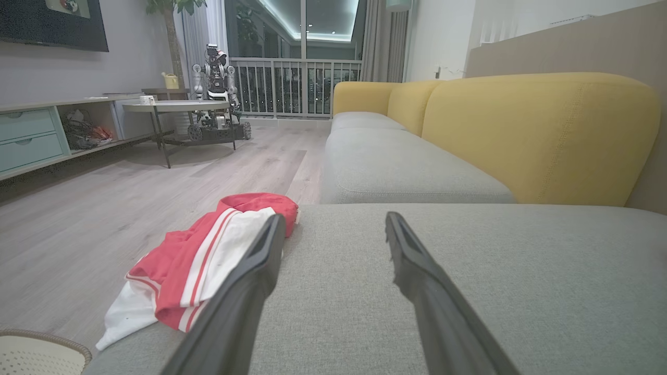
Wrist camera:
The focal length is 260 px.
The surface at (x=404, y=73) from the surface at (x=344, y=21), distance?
1.21 meters
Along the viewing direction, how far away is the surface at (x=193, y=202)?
1.43 meters
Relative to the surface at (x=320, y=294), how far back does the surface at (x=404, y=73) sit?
3.20 meters
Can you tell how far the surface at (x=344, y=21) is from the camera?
3.68 meters
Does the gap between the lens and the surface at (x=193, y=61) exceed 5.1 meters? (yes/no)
no
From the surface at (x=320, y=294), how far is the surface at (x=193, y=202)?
1.38 meters
